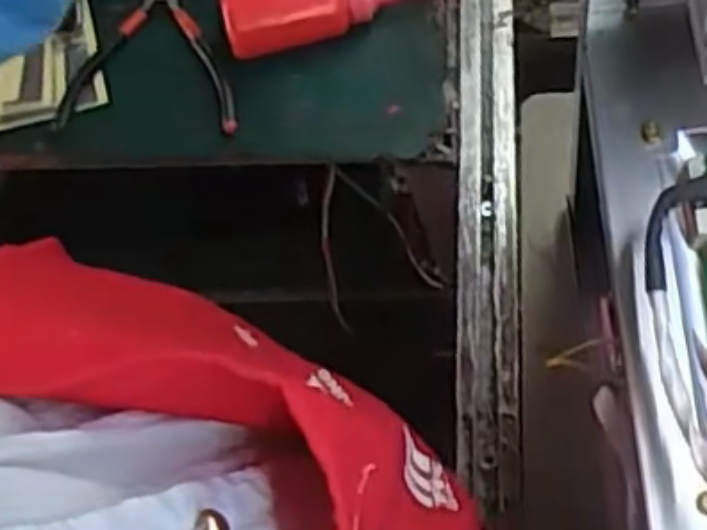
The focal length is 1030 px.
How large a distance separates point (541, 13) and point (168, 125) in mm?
472

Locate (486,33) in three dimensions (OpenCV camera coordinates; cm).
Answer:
(10.0, -17.6, 76.4)

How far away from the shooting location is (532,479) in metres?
0.676

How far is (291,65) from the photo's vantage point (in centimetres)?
75.5

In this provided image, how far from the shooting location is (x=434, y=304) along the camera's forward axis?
1.177m

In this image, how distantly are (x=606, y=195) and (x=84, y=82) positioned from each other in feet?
1.540

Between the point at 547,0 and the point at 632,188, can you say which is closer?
the point at 632,188

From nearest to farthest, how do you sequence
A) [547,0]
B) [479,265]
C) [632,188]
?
[632,188]
[479,265]
[547,0]

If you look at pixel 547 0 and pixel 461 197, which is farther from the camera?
pixel 547 0

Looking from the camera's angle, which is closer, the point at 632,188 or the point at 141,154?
the point at 632,188

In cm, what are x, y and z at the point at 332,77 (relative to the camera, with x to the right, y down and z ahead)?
(-1.4, -13.7, 75.3)

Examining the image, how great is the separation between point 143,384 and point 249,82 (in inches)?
19.63

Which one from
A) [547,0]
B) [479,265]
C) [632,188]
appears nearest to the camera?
[632,188]

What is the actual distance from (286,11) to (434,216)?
1.438 feet

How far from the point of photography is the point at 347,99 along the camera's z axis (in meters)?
0.744

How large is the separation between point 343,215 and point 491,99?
432 millimetres

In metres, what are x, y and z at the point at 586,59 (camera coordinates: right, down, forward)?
(0.104, -0.091, 0.445)

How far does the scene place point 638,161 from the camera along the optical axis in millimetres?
424

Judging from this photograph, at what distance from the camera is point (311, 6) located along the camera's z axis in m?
0.723

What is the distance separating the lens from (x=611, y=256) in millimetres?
418

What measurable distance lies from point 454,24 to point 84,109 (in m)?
0.274

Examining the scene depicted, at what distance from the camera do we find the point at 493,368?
703mm

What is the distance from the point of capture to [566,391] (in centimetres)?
68.4
